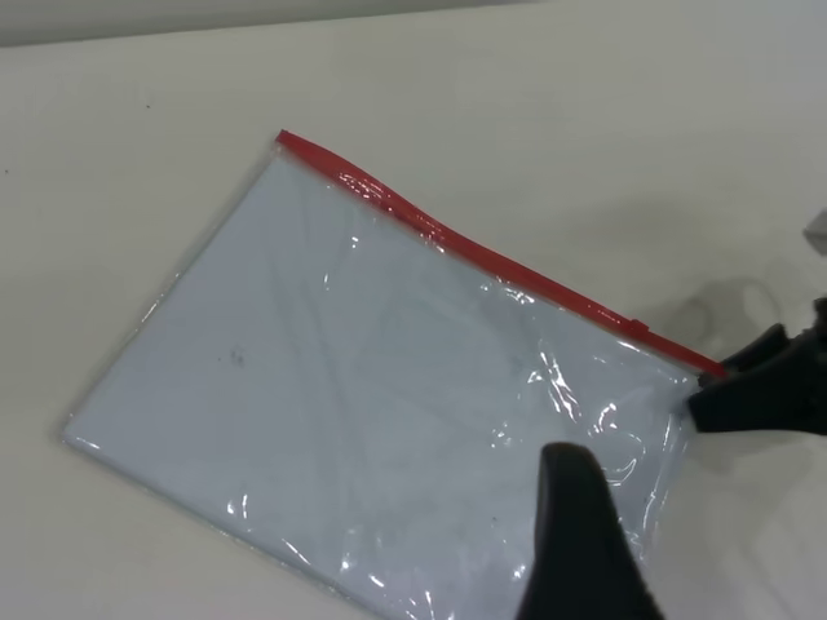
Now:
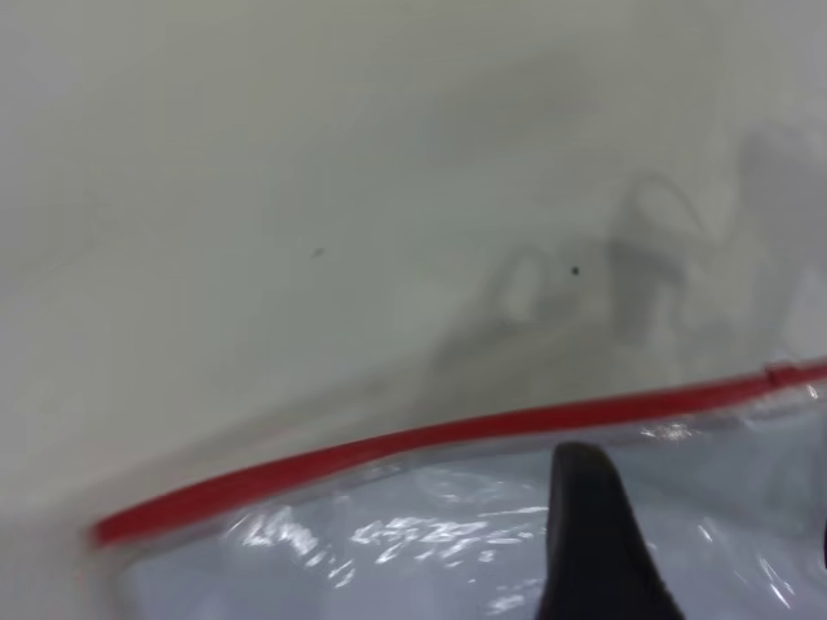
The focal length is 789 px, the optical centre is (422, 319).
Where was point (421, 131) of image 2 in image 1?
[493, 288]
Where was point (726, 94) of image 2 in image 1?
[762, 292]
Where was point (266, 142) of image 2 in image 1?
[373, 282]
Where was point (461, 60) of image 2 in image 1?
[532, 240]
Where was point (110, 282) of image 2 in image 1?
[244, 363]
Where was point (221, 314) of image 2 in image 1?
[318, 399]
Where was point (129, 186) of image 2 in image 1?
[270, 299]
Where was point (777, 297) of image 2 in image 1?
[796, 467]
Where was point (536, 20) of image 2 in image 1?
[598, 218]
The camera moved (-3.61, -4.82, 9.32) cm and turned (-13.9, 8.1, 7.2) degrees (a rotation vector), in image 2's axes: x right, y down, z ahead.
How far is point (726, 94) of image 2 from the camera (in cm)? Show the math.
In image 1: (762, 292)
Lens distortion: small
Without the rotation = (762, 292) rotated by (13.9, -8.1, -7.2) degrees = (630, 65)
Parallax in x = 630 - 726 = -96 px
Pixels from centre = 630 - 422 = 208 px
Depth = (focal length * move right - pixels from centre * move ahead) / parallax = (789 * (-3.61) - 208 * 9.32) / (-96) = (-2848.29 - 1938.56) / (-96) = -4786.85 / (-96) = 49.9 cm
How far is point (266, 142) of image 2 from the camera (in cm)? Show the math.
In image 1: (373, 282)
Lens distortion: small
Without the rotation = (373, 282) rotated by (13.9, -8.1, -7.2) degrees = (237, 96)
Parallax in y = 96 - 142 = -46 px
Pixels from centre = 96 - 319 = -223 px
Depth = (focal length * move down - pixels from centre * move ahead) / parallax = (789 * (-4.82) - (-223) * 9.32) / (-46) = (-3802.98 - (-2078.36)) / (-46) = -1724.62 / (-46) = 37.5 cm
